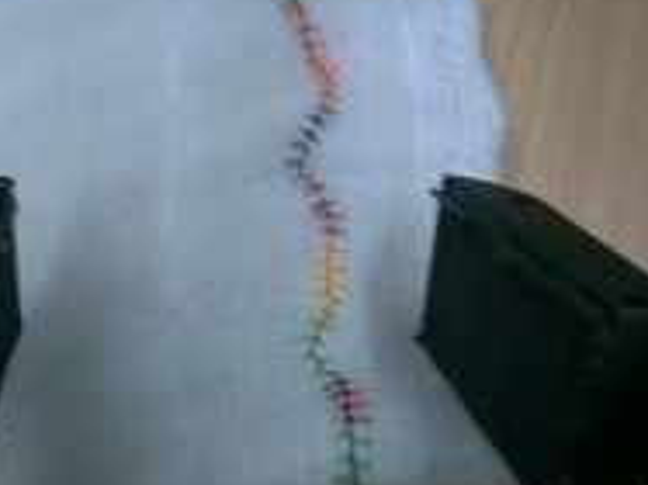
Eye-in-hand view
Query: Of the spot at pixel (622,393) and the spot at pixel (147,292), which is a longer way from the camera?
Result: The spot at pixel (147,292)
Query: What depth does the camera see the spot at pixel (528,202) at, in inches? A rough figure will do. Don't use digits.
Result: Four inches
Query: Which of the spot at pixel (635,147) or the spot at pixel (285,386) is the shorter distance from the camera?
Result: The spot at pixel (285,386)
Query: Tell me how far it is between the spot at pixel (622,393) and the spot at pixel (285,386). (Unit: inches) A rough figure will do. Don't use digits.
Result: Two inches
